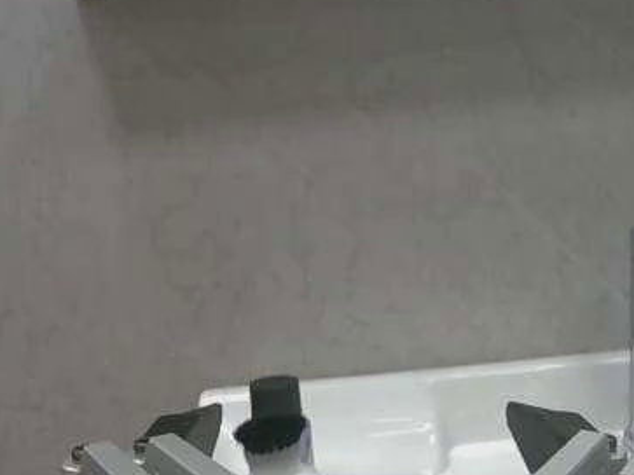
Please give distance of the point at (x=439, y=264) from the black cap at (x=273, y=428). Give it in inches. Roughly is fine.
14
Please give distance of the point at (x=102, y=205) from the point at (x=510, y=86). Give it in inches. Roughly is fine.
15
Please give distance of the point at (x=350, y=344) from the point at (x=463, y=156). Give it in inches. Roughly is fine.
8
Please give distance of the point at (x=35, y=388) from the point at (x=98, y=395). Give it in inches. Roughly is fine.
2
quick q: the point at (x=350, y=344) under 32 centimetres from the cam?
No
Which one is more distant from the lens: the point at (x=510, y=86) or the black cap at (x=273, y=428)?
point at (x=510, y=86)
